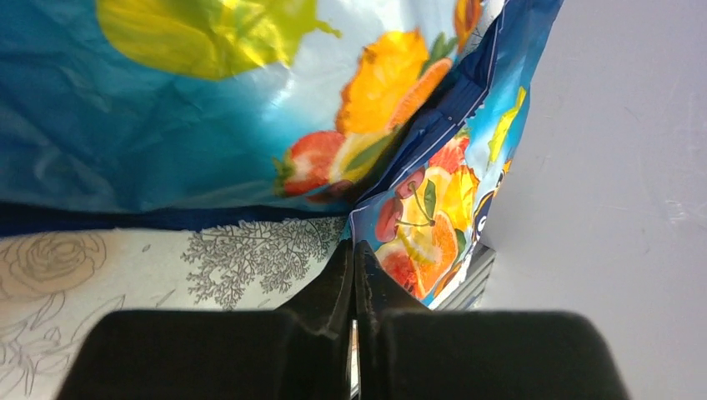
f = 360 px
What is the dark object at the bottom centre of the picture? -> It is a black gripper with its two pointed fingers close together.
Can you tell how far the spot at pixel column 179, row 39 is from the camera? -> 2.7 inches
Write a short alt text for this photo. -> A black gripper reaches toward shiny blue packaging printed with colourful fruit.
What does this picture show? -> It shows a close view of glossy blue packaging with fruit pictures on it, lying on a cream surface with grey floral line drawings, with a dark gripper at the bottom and a plain pale grey area on the right.
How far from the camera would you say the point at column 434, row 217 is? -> 7.2 inches
